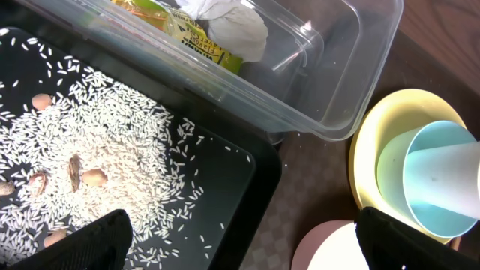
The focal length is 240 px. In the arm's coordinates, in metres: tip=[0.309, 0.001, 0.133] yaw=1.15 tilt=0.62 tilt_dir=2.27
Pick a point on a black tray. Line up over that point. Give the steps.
Black tray: at (238, 182)
Spot straight below the gripper: (196, 184)
Offset right in the image: about 0.041 m
Offset up in the image: about 0.001 m
Image right, in the arm's axes = (cos(yaw), sin(yaw)) = (cos(1.15), sin(1.15)) = (0.408, 0.913)
Image up, in the arm's axes = (-sin(yaw), cos(yaw)) = (-0.913, 0.408)
Move = offset right * image right + offset up * image up = 0.041 * (0.408, 0.913) + 0.001 * (-0.913, 0.408) = (0.016, 0.038) m
New position = tip + move = (0.309, 0.001) + (0.016, 0.038) = (0.325, 0.039) m
Distance to move = sqrt(0.016^2 + 0.038^2) = 0.041 m
Lined up already (within 0.02 m)? 0.041 >= 0.02, so no
